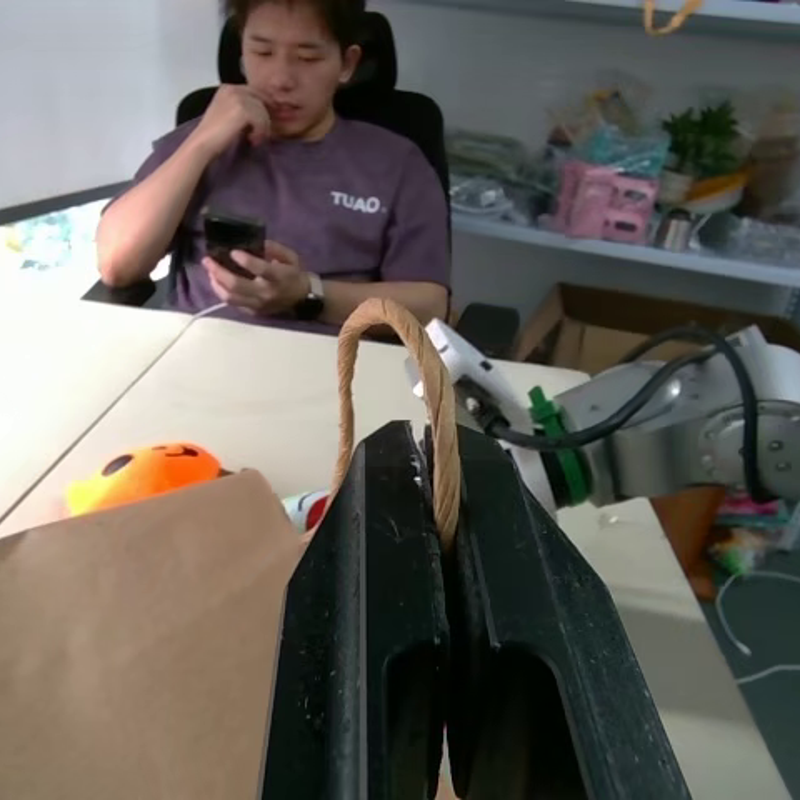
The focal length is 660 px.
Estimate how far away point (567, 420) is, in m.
0.324
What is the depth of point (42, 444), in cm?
44.5
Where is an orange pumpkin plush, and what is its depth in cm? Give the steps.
Position in the image: (142, 474)
Endpoints: (68, 495), (210, 454)
Apparent span = √((210 - 68)² + (495 - 454)²) = 148 px
Physical span ≈ 8.3 cm
Distance = focal length × physical span / apparent span = 660 × 8.3 / 148 = 37.0 cm
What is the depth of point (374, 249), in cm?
100.0
